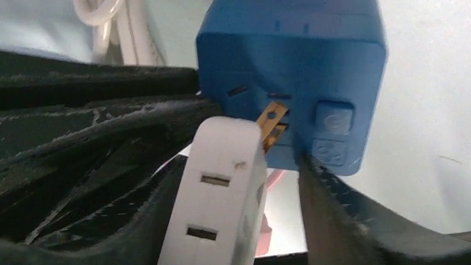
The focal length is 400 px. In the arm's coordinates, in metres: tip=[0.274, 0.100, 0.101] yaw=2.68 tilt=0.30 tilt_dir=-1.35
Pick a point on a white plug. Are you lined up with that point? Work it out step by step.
White plug: pixel (209, 248)
Spot straight below the gripper: (276, 50)
Error right in the image ~ 0.003 m
Error up in the image ~ 0.021 m (measured in the arm's xy plane; from this camera angle, the point appears below the landing spot)
Image right, in the arm's axes = (cos(yaw), sin(yaw)) = (cos(2.68), sin(2.68)) = (-0.895, 0.445)
Image up, in the arm's axes = (-sin(yaw), cos(yaw)) = (-0.445, -0.895)
Move = error right * image right + error up * image up = 0.003 * (-0.895, 0.445) + 0.021 * (-0.445, -0.895) = (-0.012, -0.017) m
Goal = tip + move = (0.274, 0.100) + (-0.012, -0.017) = (0.262, 0.083) m
Distance to move = sqrt((-0.012)**2 + (-0.017)**2) = 0.021 m
Lined up (within 0.02 m)? 0.021 >= 0.02, so no
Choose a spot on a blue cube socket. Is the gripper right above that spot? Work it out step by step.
Blue cube socket: pixel (293, 50)
Spot straight below the gripper: (276, 50)
Error right in the image ~ 0.015 m
Error up in the image ~ 0.046 m
Image right, in the arm's axes = (cos(yaw), sin(yaw)) = (cos(2.68), sin(2.68)) = (-0.895, 0.445)
Image up, in the arm's axes = (-sin(yaw), cos(yaw)) = (-0.445, -0.895)
Move = error right * image right + error up * image up = 0.015 * (-0.895, 0.445) + 0.046 * (-0.445, -0.895) = (-0.034, -0.034) m
Goal = tip + move = (0.274, 0.100) + (-0.034, -0.034) = (0.240, 0.066) m
Distance to move = sqrt((-0.034)**2 + (-0.034)**2) = 0.048 m
Lined up (within 0.02 m)? 0.048 >= 0.02, so no
